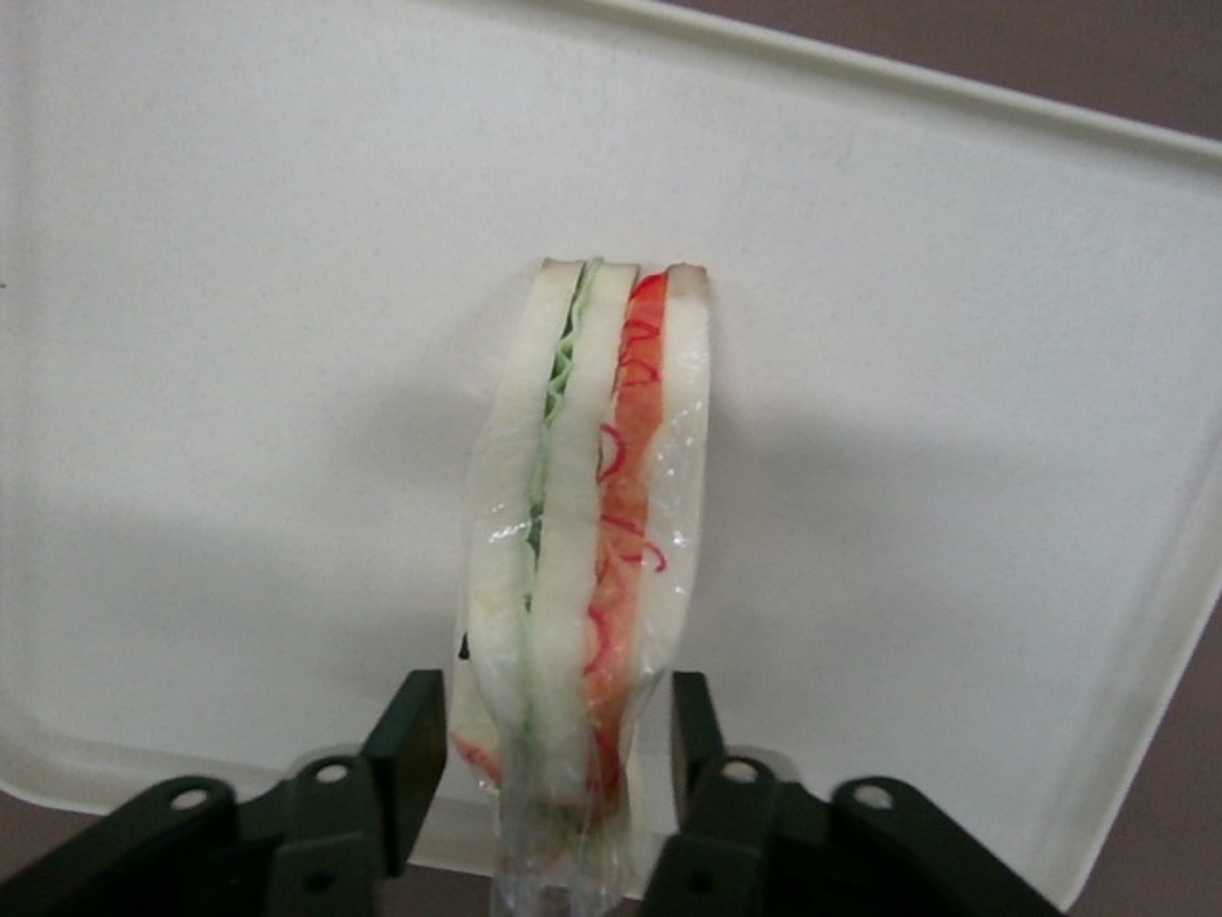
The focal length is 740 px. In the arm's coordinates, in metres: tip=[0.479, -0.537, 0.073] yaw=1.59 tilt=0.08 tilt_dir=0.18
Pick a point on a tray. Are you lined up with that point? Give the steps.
Tray: pixel (281, 211)
Going straight down, the gripper lands at: (561, 705)
Gap right in the image: about -0.077 m
Gap up in the image: about 0.110 m
Image right, in the arm's axes = (cos(yaw), sin(yaw)) = (cos(1.59), sin(1.59)) = (-0.019, 1.000)
Image up, in the arm's axes = (-sin(yaw), cos(yaw)) = (-1.000, -0.019)
Move = gap right * image right + gap up * image up = -0.077 * (-0.019, 1.000) + 0.110 * (-1.000, -0.019) = (-0.109, -0.079) m
Goal = tip + move = (0.479, -0.537) + (-0.109, -0.079) = (0.370, -0.616) m
Length of the move = sqrt((-0.109)^2 + (-0.079)^2) = 0.135 m
Lined up (within 0.02 m)? 0.135 >= 0.02, so no
